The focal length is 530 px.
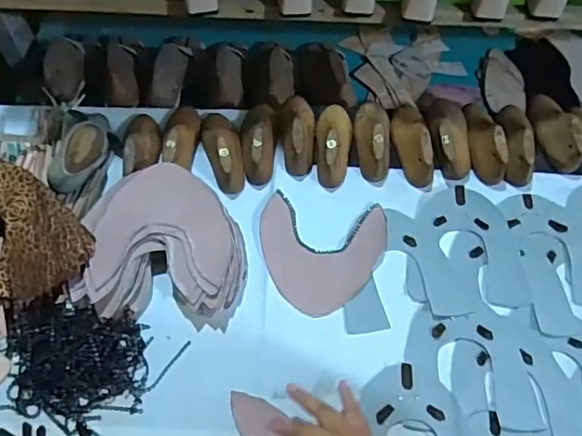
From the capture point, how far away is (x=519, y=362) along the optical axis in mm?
613

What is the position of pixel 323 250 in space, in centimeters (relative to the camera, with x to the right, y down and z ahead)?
(4.3, 4.4, 68.6)

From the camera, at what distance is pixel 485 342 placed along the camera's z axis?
2.042 ft

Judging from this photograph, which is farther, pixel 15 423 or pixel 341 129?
pixel 341 129

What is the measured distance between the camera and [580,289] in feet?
2.17

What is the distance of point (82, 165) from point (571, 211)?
0.65 m

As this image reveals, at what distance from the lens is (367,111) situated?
0.78 meters

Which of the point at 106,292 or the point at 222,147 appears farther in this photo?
the point at 222,147

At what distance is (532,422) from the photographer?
22.72 inches

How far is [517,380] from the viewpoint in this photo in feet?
1.98

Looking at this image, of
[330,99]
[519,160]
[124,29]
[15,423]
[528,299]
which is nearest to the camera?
[15,423]

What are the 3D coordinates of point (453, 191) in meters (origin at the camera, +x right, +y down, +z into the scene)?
(0.225, -0.035, 0.727)

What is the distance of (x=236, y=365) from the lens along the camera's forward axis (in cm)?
60.6

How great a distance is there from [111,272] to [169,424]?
185 millimetres

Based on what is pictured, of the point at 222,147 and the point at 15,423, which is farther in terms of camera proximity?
the point at 222,147

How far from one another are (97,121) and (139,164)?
0.11 meters

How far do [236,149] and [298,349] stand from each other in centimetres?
29.5

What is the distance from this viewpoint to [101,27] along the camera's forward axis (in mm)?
1057

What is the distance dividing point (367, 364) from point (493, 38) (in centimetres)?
81.1

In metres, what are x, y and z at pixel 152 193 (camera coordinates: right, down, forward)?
(-0.173, -0.030, 0.658)

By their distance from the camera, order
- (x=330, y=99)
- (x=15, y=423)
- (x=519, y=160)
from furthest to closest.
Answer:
1. (x=330, y=99)
2. (x=519, y=160)
3. (x=15, y=423)

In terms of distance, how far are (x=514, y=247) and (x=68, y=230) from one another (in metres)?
0.56

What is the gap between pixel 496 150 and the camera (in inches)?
28.21
